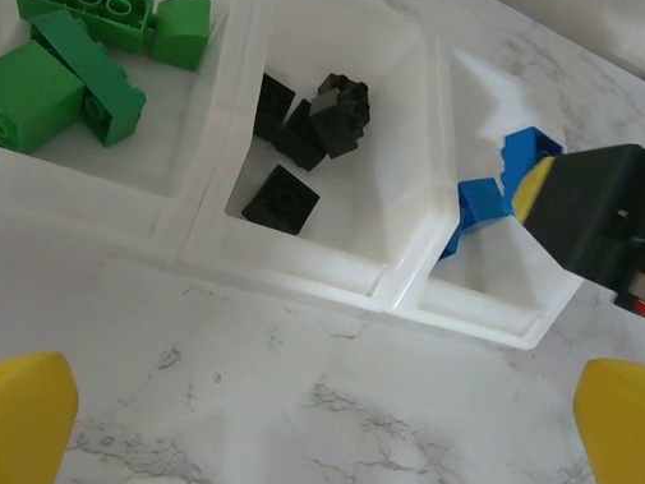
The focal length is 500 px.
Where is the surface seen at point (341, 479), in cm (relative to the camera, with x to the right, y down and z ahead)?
(1.0, 12.7, 27.0)

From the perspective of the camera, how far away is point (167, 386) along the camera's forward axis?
24.4 centimetres

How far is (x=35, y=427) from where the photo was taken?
0.277ft

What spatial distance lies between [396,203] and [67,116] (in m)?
0.18

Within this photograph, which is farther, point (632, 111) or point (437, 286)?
point (632, 111)

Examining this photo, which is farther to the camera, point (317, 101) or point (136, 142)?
point (317, 101)

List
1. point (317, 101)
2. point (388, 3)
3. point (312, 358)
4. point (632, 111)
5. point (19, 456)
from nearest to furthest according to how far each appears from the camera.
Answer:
point (19, 456), point (312, 358), point (317, 101), point (388, 3), point (632, 111)

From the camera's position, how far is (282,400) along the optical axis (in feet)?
0.89

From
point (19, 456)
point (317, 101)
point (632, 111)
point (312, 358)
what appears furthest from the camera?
point (632, 111)

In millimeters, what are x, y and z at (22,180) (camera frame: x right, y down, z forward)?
(-125, -26, 205)

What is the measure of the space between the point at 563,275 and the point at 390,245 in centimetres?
12.4

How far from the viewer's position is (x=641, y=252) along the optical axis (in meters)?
0.20

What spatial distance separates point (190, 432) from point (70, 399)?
0.523ft

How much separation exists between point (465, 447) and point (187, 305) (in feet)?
0.64

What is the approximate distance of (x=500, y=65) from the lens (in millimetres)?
511

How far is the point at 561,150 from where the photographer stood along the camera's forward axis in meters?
0.29

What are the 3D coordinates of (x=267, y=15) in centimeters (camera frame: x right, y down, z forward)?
(-2.8, -11.7, 25.3)

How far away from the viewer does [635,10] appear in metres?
0.61

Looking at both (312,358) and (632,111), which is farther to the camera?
(632,111)

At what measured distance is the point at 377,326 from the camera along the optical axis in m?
0.32

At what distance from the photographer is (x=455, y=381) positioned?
1.092ft

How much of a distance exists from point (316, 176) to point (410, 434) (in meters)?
0.17

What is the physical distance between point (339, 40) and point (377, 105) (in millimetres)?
52
